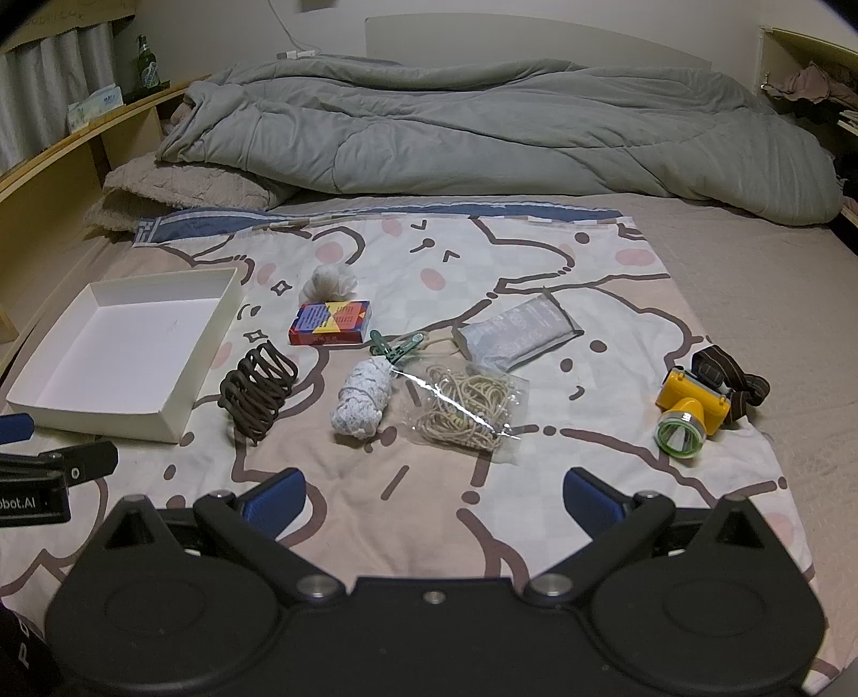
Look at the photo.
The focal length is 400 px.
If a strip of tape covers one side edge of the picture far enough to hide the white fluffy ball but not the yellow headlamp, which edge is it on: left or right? Left.
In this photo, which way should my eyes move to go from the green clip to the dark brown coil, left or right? Left.
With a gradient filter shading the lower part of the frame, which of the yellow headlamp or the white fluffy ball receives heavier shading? The yellow headlamp.
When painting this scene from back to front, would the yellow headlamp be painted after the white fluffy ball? Yes.
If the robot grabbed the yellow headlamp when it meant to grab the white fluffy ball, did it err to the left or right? Right.
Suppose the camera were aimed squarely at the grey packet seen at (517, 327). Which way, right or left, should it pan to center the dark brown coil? Left.
